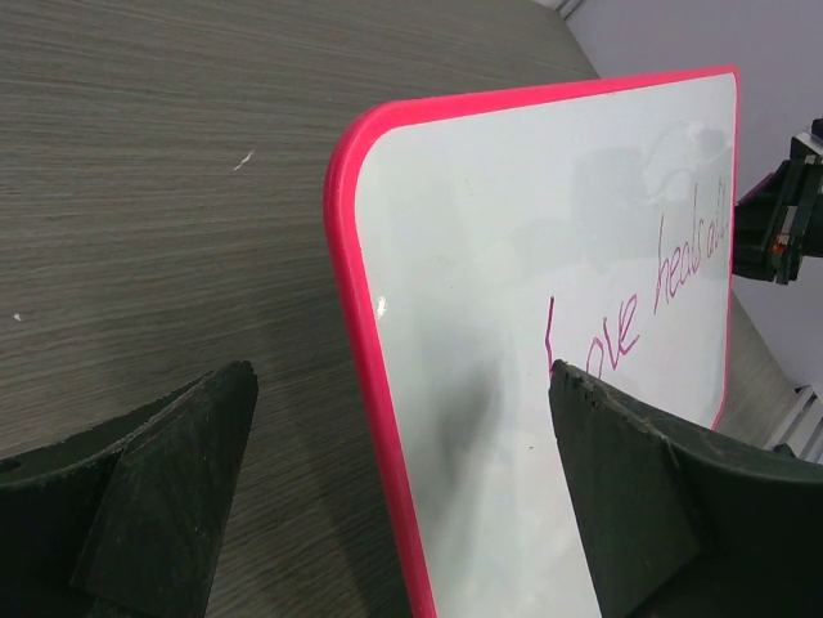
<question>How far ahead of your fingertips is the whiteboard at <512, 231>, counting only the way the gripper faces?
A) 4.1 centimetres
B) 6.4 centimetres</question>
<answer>A)</answer>
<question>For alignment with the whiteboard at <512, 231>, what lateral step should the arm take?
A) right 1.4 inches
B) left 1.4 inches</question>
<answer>A)</answer>
